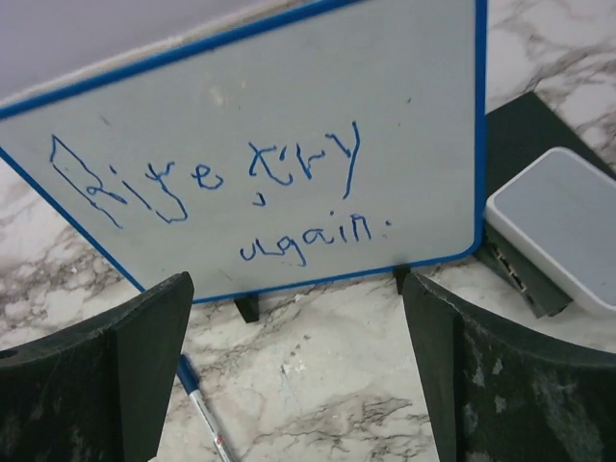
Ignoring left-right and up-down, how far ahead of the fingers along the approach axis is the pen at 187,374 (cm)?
4.5 cm
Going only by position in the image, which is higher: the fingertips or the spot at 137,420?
the fingertips
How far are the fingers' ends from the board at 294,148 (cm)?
11.2 cm
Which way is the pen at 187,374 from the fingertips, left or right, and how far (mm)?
109 mm left
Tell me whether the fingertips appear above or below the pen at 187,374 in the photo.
above
